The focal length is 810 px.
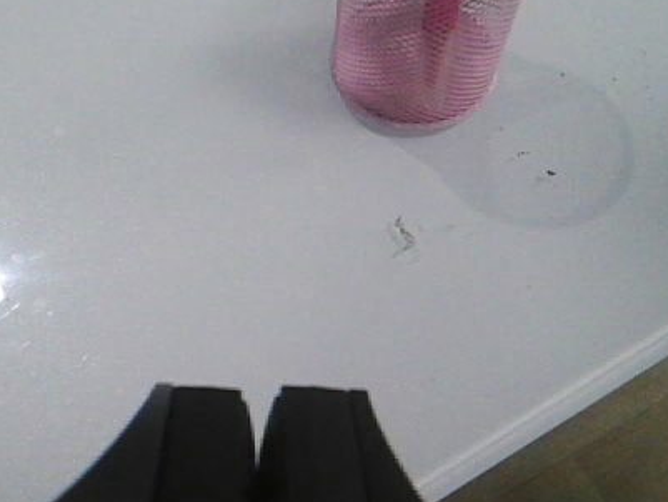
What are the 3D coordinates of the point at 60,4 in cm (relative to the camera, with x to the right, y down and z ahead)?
(-14.3, -13.0, 42.2)

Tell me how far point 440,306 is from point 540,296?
0.042 m

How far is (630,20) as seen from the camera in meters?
0.427

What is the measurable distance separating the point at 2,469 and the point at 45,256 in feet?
0.309

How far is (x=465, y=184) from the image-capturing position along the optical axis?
38.1 centimetres

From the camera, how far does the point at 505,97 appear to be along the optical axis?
1.324 ft

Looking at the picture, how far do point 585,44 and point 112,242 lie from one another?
0.821 feet

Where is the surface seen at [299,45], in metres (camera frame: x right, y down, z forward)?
(-0.018, -0.103, 0.414)

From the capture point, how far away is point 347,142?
38.9cm

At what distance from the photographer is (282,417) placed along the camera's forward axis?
4.20 inches

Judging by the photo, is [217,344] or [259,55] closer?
[217,344]

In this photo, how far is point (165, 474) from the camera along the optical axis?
92mm

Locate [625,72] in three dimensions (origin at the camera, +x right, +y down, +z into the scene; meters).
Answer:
(0.140, -0.086, 0.412)

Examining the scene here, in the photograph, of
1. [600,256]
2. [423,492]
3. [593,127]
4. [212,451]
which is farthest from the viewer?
[593,127]

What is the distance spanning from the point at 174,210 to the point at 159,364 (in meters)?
0.074

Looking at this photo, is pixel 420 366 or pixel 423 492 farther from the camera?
pixel 420 366

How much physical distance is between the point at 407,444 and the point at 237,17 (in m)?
0.232

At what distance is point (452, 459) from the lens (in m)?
0.324

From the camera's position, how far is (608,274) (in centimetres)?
36.3

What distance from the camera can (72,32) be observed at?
0.414 m

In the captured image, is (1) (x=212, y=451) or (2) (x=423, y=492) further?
(2) (x=423, y=492)

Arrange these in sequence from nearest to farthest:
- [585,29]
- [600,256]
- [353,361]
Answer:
[353,361]
[600,256]
[585,29]

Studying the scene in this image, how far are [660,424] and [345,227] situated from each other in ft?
2.922
